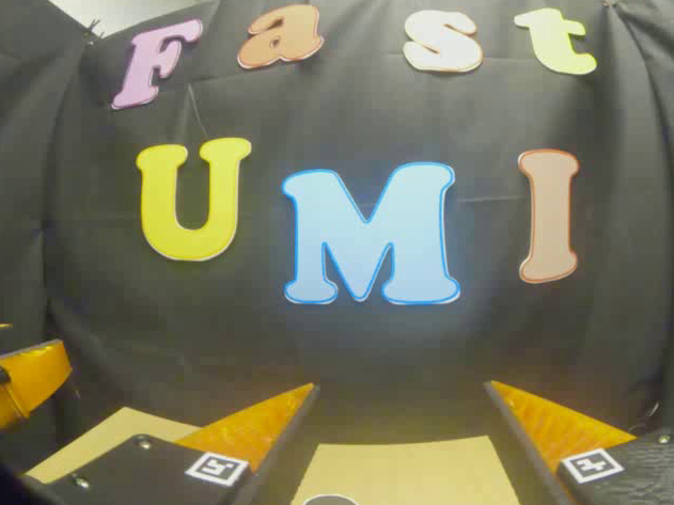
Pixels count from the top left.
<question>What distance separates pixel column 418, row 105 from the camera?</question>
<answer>I'd estimate 0.725 m.</answer>
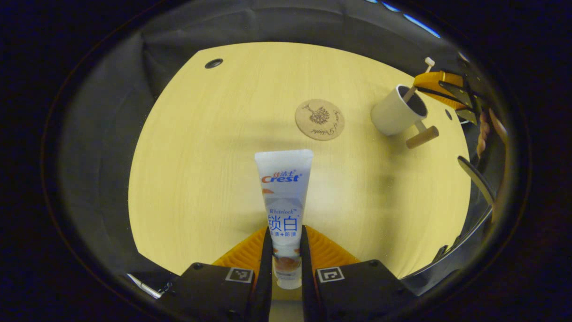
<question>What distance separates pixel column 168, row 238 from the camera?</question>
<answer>I'd estimate 0.197 m.</answer>
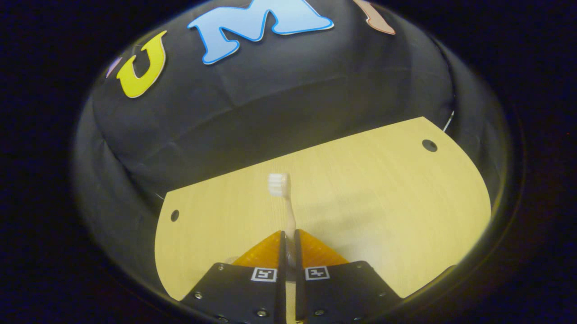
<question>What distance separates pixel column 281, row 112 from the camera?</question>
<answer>I'd estimate 0.425 m.</answer>
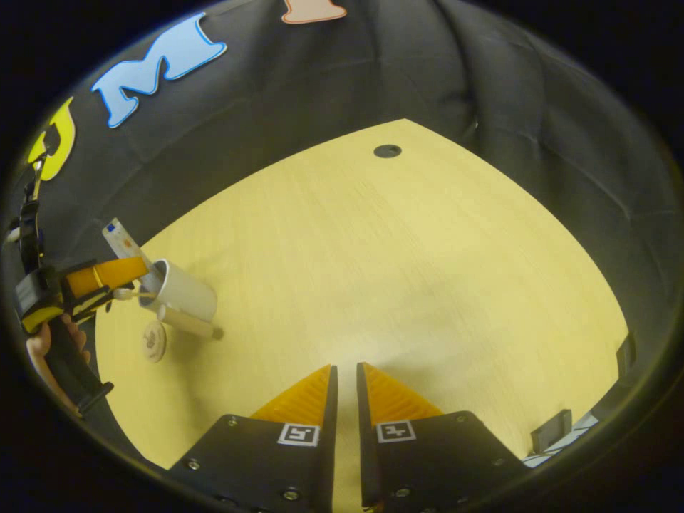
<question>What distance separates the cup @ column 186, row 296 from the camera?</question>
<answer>I'd estimate 0.258 m.</answer>
